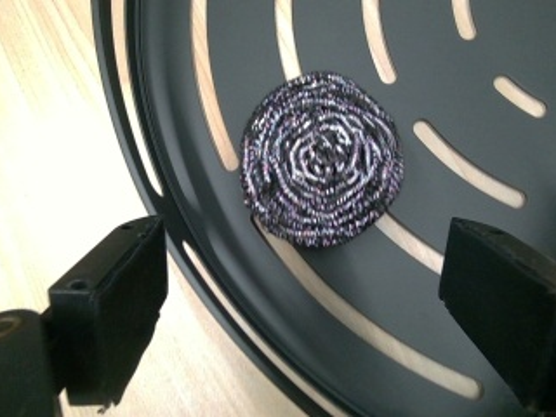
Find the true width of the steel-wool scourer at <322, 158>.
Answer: 0.059 m.
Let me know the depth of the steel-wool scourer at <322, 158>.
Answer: 0.131 m.
